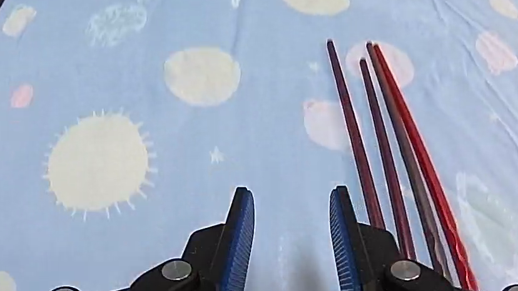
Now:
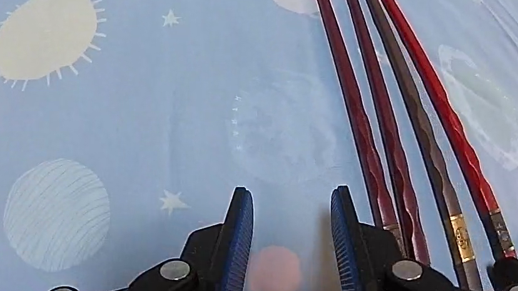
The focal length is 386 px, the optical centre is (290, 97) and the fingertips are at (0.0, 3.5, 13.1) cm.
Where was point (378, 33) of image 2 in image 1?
[404, 167]
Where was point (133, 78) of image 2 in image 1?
[188, 218]
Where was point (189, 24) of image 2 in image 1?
[233, 162]
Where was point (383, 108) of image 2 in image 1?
[405, 242]
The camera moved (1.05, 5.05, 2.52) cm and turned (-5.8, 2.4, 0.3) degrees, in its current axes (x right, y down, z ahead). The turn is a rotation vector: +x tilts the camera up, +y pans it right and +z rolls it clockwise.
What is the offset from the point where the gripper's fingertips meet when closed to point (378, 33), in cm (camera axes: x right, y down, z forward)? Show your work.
In image 1: (404, 167)
Lens distortion: small
Without the rotation = (404, 167) rotated by (5.8, -2.4, -0.3) degrees = (386, 126)
Shift in y = 126 - 33 = 93 px
Pixels from centre = 126 - 97 = 29 px
Depth = (focal length * move down - pixels from centre * move ahead) / shift = (386 * 5.05 - 29 * 2.52) / 93 = (1949.3 - 73.08) / 93 = 1876.22 / 93 = 20.2 cm
Right of the camera = (x - centre x) * depth / focal length = (378 - 290) * 20.2 / 386 = 4.6 cm
Down from the camera = (y - centre y) * depth / focal length = (33 - 97) * 20.2 / 386 = -3.3 cm
From the fingertips = (right, down, depth) - fingertips = (4.6, -3.3, 20.2) - (0.0, 3.5, 13.1) = (4.6, -6.8, 7.1) cm
Would the fingertips close on that exact spot? no
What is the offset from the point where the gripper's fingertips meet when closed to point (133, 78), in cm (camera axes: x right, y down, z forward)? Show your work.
In image 1: (188, 218)
Lens distortion: too large to triangulate
Depth by eye ~ 16.1 cm
Right of the camera ~ -7.0 cm
Down from the camera ~ -0.8 cm
From the fingertips = (right, down, depth) - fingertips = (-7.0, -0.8, 16.1) - (0.0, 3.5, 13.1) = (-7.0, -4.3, 3.0) cm
Would the fingertips close on that exact spot? no
